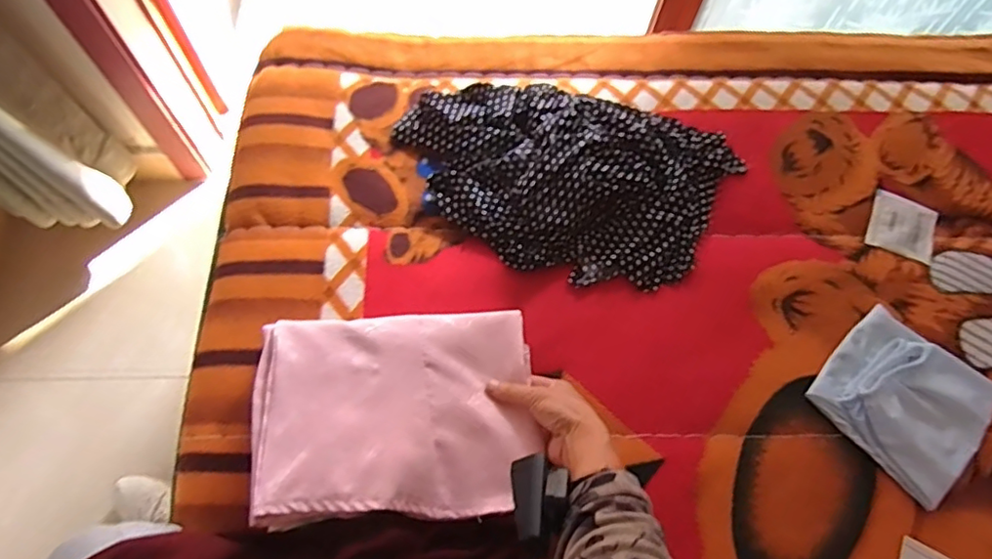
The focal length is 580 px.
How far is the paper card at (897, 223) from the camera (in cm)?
69.6
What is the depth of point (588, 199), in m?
0.64
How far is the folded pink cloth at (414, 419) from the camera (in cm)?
52.4
